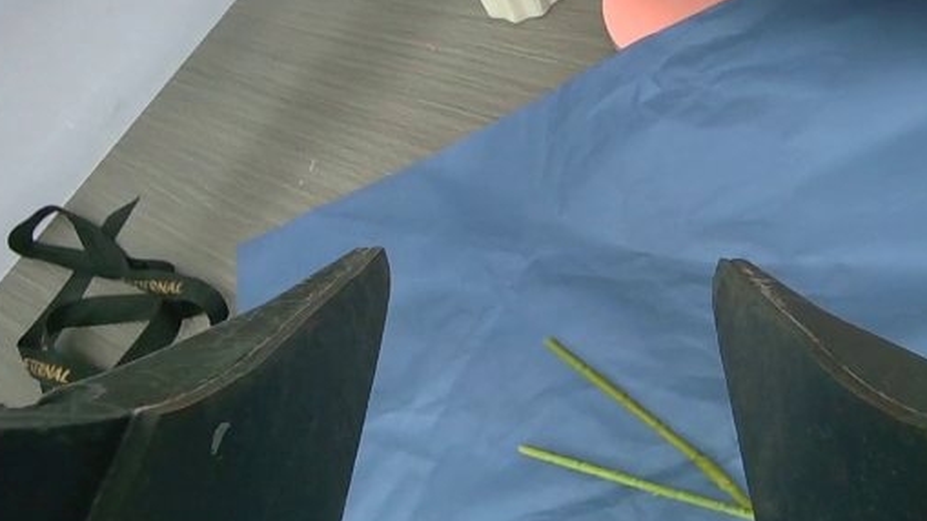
**What's the range from the camera to the sheet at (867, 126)? Answer in a sentence.**
From the lens, the sheet is about 16 inches away.

**Left or right of the gripper: the sheet? Answer in a sentence.**
In this image, the sheet sits on the gripper's right.

